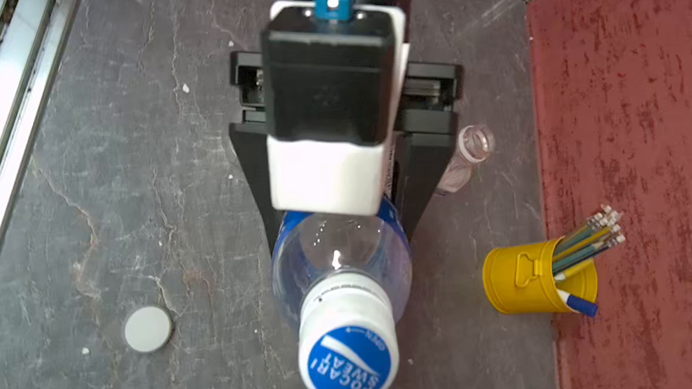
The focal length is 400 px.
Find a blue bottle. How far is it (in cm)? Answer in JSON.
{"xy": [341, 268], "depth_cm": 14.3}
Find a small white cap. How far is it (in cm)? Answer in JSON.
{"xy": [348, 345], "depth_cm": 11.6}
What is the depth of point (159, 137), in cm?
41.7
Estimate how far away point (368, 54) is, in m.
0.09
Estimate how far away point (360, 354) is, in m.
0.12
